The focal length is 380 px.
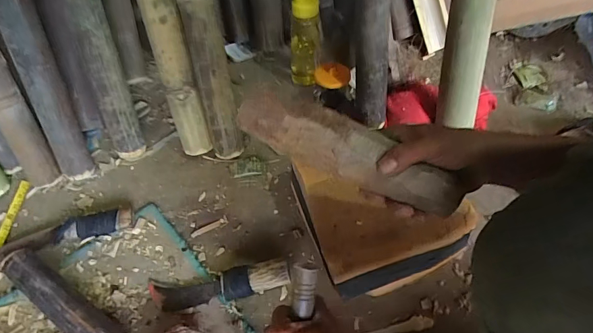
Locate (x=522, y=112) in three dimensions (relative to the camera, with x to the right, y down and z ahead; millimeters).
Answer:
(474, -113, 837)

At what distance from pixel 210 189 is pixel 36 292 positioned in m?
0.338

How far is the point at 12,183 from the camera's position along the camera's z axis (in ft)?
2.510

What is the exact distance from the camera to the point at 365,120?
79.6 cm

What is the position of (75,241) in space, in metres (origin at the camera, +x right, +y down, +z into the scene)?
(-0.409, 0.140, 0.675)

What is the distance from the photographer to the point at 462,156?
0.397m

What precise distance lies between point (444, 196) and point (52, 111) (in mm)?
678

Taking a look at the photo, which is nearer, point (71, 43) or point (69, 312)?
point (69, 312)

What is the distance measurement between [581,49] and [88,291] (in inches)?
47.20

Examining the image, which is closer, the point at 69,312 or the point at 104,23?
the point at 69,312

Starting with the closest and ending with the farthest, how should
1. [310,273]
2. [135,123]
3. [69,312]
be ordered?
1. [310,273]
2. [69,312]
3. [135,123]

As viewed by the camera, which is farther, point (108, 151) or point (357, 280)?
point (108, 151)

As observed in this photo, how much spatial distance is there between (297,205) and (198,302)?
0.817 ft

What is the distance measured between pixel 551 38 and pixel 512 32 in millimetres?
94

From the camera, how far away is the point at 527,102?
0.857 metres

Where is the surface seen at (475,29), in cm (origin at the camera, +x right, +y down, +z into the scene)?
(30.6, -23.3, 68.1)

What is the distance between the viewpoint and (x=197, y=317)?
0.590m

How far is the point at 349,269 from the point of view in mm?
537

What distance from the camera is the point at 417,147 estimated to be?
38.1 centimetres

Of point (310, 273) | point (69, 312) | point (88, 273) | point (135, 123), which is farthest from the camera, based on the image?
point (135, 123)

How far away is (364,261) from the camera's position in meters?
0.541

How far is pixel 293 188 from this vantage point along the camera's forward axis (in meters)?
0.729

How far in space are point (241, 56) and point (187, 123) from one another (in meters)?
0.346
